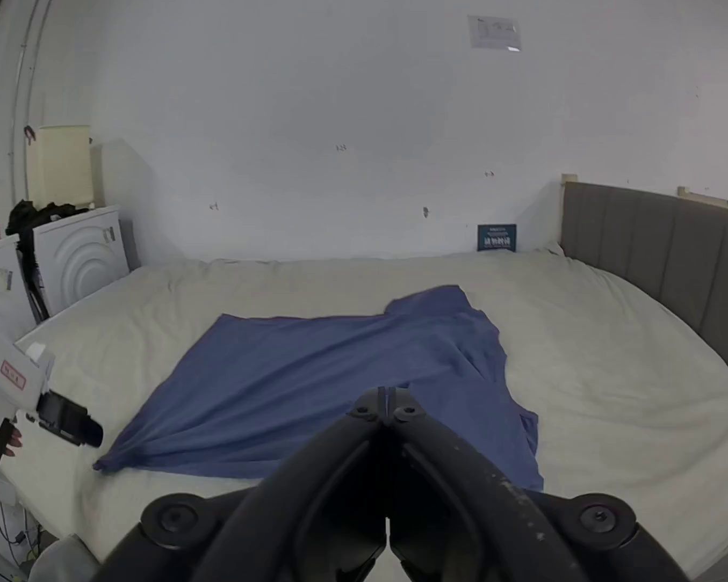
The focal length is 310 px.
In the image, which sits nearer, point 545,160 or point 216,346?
point 216,346

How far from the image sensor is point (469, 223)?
1.203 m

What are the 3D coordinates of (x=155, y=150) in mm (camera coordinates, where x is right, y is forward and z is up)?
(-1114, 1245, 693)

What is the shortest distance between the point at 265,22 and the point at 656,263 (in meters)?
1.706

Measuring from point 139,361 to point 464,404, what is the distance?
671 millimetres

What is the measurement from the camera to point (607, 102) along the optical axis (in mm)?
887

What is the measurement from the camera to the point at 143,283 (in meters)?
1.058

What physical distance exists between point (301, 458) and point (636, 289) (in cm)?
87.1

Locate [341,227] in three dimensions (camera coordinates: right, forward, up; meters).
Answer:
(-0.096, 1.277, 0.267)

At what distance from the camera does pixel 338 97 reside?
107.5 cm

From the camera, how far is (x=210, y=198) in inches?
51.31

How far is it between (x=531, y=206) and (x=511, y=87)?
524 mm

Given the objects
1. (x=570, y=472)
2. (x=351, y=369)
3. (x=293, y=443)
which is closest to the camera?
(x=570, y=472)

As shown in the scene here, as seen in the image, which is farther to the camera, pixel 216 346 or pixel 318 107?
pixel 318 107

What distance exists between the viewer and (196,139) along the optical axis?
1.205 m

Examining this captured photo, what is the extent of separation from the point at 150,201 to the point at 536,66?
1.999 m

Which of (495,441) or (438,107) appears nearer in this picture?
(495,441)

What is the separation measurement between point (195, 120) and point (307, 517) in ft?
5.307

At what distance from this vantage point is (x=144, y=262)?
58.76 inches

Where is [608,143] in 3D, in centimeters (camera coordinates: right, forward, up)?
(110.4, 96.2, 64.8)

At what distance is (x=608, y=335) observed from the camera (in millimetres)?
496

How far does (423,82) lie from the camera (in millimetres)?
1009

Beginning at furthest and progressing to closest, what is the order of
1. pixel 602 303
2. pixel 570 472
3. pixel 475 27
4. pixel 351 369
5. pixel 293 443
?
1. pixel 475 27
2. pixel 602 303
3. pixel 351 369
4. pixel 293 443
5. pixel 570 472
